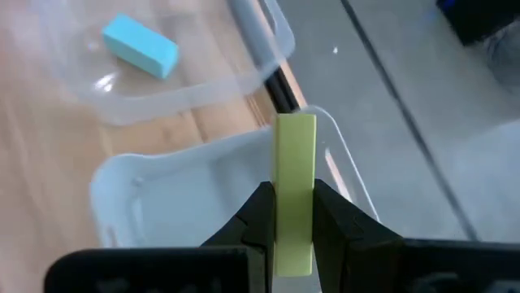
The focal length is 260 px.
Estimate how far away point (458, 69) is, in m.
2.063
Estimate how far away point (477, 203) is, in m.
1.641
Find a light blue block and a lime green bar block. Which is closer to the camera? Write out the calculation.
Light blue block: pixel (136, 44), depth ≈ 25.0 cm
Lime green bar block: pixel (295, 125), depth ≈ 9.7 cm
Depths: 9.7 < 25.0
Closer: lime green bar block
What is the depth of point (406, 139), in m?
1.614
